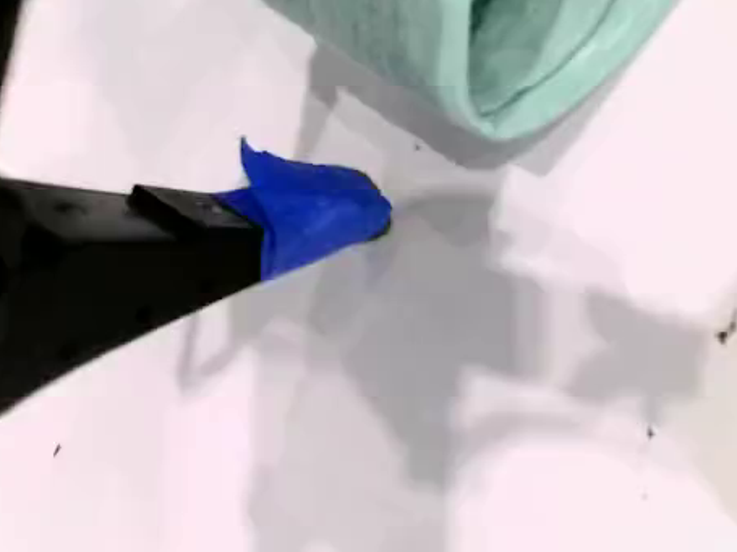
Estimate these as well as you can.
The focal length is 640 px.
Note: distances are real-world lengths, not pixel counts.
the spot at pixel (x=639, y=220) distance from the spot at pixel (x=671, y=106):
0.015 metres
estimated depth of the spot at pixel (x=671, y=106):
0.077 metres
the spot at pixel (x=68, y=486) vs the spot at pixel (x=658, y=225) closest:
the spot at pixel (x=658, y=225)
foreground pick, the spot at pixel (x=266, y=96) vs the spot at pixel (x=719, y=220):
the spot at pixel (x=719, y=220)
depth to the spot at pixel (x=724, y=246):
0.075 metres
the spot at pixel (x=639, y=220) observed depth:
0.081 metres
